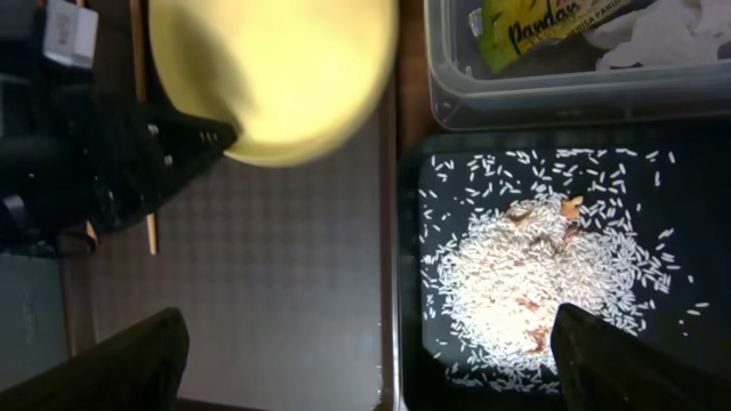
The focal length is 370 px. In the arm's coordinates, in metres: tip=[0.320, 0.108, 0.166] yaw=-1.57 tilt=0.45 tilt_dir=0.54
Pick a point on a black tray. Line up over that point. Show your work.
Black tray: at (689, 203)
Going straight down, the gripper lands at: (422, 242)
Offset right in the picture ≈ 0.161 m
Offset up in the picture ≈ 0.030 m
Picture right, in the arm's axes = (cos(yaw), sin(yaw)) = (cos(-1.57), sin(-1.57)) = (0.001, -1.000)
Picture up, in the arm's axes = (-sin(yaw), cos(yaw)) = (1.000, 0.001)
Move = offset right × picture right + offset up × picture up = 0.161 × (0.001, -1.000) + 0.030 × (1.000, 0.001) = (0.030, -0.161) m
Target = tip + move = (0.320, 0.108) + (0.030, -0.161) = (0.350, -0.053) m
Distance to move = √(0.030² + (-0.161)²) = 0.164 m
Lined up before the move (within 0.02 m)? 0.164 ≥ 0.02, so no
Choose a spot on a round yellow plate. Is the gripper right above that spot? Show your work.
Round yellow plate: at (272, 64)
Going straight down, the gripper lands at: (422, 242)
Offset right in the picture ≈ -0.113 m
Offset up in the picture ≈ 0.131 m
Picture right, in the arm's axes = (cos(yaw), sin(yaw)) = (cos(-1.57), sin(-1.57)) = (0.001, -1.000)
Picture up, in the arm's axes = (-sin(yaw), cos(yaw)) = (1.000, 0.001)
Move = offset right × picture right + offset up × picture up = -0.113 × (0.001, -1.000) + 0.131 × (1.000, 0.001) = (0.131, 0.113) m
Target = tip + move = (0.320, 0.108) + (0.131, 0.113) = (0.451, 0.221) m
Distance to move = √(0.131² + 0.113²) = 0.173 m
Lined up (within 0.02 m)? 0.173 ≥ 0.02, so no
